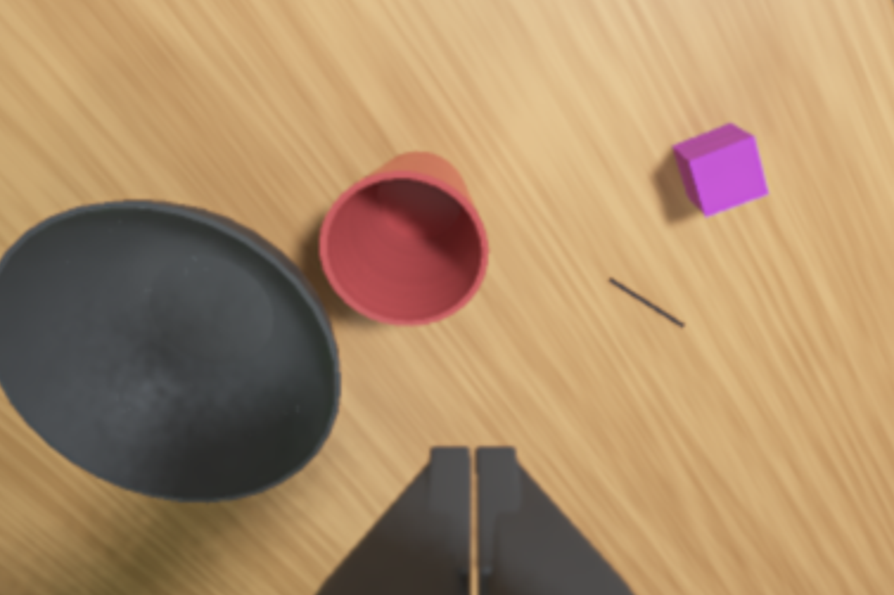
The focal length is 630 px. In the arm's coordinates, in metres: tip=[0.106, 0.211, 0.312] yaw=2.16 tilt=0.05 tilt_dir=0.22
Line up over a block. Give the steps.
Block: at (722, 169)
Where the gripper would land: (478, 149)
Offset right in the picture: about 0.116 m
Offset up in the picture: about -0.003 m
Picture right, in the arm's axes = (cos(yaw), sin(yaw)) = (cos(2.16), sin(2.16)) = (-0.556, 0.831)
Picture up, in the arm's axes = (-sin(yaw), cos(yaw)) = (-0.831, -0.556)
Move = offset right * picture right + offset up * picture up = 0.116 * (-0.556, 0.831) + (-0.003) * (-0.831, -0.556) = (-0.062, 0.098) m
New position = tip + move = (0.106, 0.211) + (-0.062, 0.098) = (0.044, 0.309) m
Length of the move = sqrt((-0.062)^2 + 0.098^2) = 0.116 m
Lined up before moving (within 0.02 m)? 0.116 >= 0.02, so no
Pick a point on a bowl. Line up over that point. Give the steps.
Bowl: at (164, 349)
Where the gripper would land: (478, 149)
Offset right in the picture: about -0.192 m
Offset up in the picture: about -0.121 m
Picture right, in the arm's axes = (cos(yaw), sin(yaw)) = (cos(2.16), sin(2.16)) = (-0.556, 0.831)
Picture up, in the arm's axes = (-sin(yaw), cos(yaw)) = (-0.831, -0.556)
Move = offset right * picture right + offset up * picture up = -0.192 * (-0.556, 0.831) + (-0.121) * (-0.831, -0.556) = (0.207, -0.092) m
New position = tip + move = (0.106, 0.211) + (0.207, -0.092) = (0.313, 0.119) m
Length of the move = sqrt(0.207^2 + (-0.092)^2) = 0.227 m
Lined up before moving (within 0.02 m)? 0.227 >= 0.02, so no
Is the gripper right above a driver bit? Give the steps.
Driver bit: at (646, 302)
Where the gripper would land: (478, 149)
Offset right in the picture: about 0.096 m
Offset up in the picture: about -0.090 m
Picture right, in the arm's axes = (cos(yaw), sin(yaw)) = (cos(2.16), sin(2.16)) = (-0.556, 0.831)
Picture up, in the arm's axes = (-sin(yaw), cos(yaw)) = (-0.831, -0.556)
Move = offset right * picture right + offset up * picture up = 0.096 * (-0.556, 0.831) + (-0.090) * (-0.831, -0.556) = (0.021, 0.130) m
New position = tip + move = (0.106, 0.211) + (0.021, 0.130) = (0.127, 0.341) m
Length of the move = sqrt(0.021^2 + 0.130^2) = 0.132 m
Lined up (within 0.02 m)? 0.132 >= 0.02, so no
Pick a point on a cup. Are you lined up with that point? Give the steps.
Cup: at (406, 242)
Where the gripper would land: (478, 149)
Offset right in the picture: about -0.039 m
Offset up in the picture: about -0.050 m
Picture right, in the arm's axes = (cos(yaw), sin(yaw)) = (cos(2.16), sin(2.16)) = (-0.556, 0.831)
Picture up, in the arm's axes = (-sin(yaw), cos(yaw)) = (-0.831, -0.556)
Move = offset right * picture right + offset up * picture up = -0.039 * (-0.556, 0.831) + (-0.050) * (-0.831, -0.556) = (0.063, -0.005) m
New position = tip + move = (0.106, 0.211) + (0.063, -0.005) = (0.169, 0.206) m
Length of the move = sqrt(0.063^2 + (-0.005)^2) = 0.063 m
Lined up (within 0.02 m)? 0.063 >= 0.02, so no
